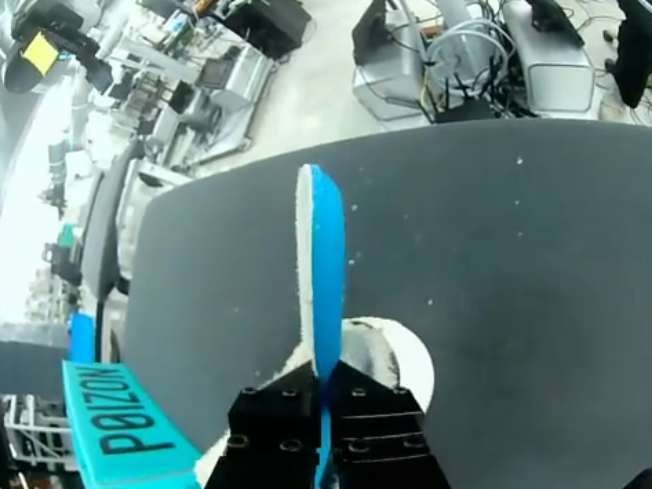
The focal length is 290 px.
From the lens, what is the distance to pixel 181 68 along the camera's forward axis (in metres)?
1.594

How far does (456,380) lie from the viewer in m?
0.147

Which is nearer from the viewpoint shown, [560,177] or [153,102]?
[560,177]

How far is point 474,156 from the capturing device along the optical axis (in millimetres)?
173

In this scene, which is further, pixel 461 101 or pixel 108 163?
pixel 108 163

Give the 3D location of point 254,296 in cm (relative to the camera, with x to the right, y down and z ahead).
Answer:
(-6.8, 4.9, 26.9)

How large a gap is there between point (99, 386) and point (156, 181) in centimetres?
108.6

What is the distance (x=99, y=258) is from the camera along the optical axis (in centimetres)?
95.2

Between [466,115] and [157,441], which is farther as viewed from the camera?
[466,115]

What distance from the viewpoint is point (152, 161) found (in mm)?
2759

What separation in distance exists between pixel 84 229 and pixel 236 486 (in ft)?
9.192

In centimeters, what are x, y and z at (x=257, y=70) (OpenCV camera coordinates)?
(-47.0, -120.6, 171.6)

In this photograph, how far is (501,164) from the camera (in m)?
0.160

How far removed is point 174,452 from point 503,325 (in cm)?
37.7

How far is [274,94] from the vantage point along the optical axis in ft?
5.703

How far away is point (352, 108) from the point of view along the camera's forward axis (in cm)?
128.1

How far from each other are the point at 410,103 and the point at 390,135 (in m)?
0.805

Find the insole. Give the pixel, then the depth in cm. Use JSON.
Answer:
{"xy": [319, 266], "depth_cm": 8.8}
